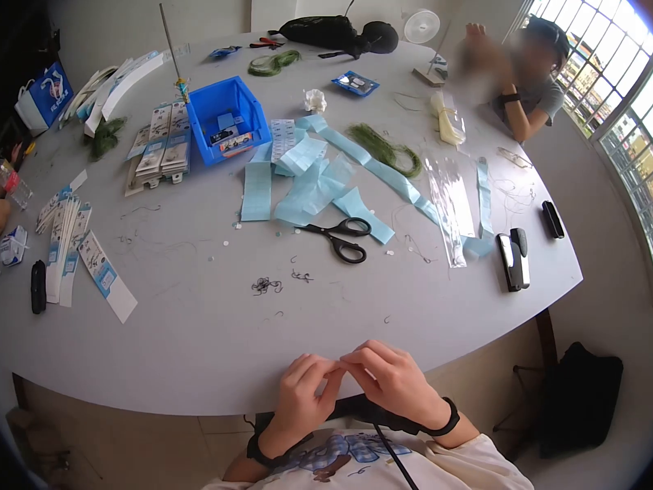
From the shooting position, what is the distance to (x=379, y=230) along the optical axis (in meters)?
0.395

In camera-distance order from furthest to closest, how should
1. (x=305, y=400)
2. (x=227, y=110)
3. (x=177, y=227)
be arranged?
(x=227, y=110)
(x=177, y=227)
(x=305, y=400)

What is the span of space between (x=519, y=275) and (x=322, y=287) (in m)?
0.370

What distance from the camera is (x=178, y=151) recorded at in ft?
1.222

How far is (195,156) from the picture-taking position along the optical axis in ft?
1.334

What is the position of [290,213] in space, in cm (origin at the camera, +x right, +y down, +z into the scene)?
(-5.4, -4.7, 36.9)

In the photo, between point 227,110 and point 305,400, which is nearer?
point 305,400

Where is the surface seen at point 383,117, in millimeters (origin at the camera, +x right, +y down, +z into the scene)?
(133, -302, 524)

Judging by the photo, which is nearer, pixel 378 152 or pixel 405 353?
pixel 405 353

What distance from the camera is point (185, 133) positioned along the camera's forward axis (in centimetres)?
40.5

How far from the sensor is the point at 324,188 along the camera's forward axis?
40.7cm

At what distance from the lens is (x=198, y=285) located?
32.2cm

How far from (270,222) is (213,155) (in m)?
0.155

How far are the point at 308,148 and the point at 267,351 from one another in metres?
0.339

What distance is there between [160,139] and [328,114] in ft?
1.229

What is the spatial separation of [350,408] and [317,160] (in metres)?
0.468

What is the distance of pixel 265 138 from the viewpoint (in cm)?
40.2

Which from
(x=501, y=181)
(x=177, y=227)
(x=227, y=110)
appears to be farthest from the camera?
(x=501, y=181)

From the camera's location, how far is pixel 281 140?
0.435 meters

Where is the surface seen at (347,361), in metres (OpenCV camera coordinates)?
(0.022, 0.127, 0.250)

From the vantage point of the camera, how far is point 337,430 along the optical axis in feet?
1.068

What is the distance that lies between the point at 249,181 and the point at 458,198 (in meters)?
0.402
